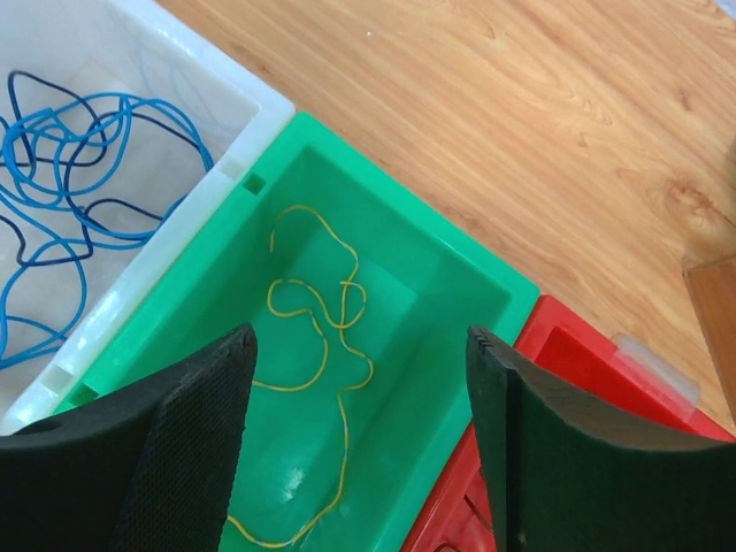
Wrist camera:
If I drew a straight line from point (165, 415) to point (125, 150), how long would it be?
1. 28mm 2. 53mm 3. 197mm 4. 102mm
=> 3
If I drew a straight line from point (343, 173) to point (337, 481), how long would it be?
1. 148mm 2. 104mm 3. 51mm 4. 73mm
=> 1
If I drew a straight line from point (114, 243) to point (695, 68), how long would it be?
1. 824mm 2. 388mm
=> 2
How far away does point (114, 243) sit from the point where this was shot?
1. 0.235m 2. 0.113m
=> 1
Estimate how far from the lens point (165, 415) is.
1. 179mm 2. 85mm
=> 2
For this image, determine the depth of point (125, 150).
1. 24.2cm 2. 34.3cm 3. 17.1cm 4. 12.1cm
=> 1
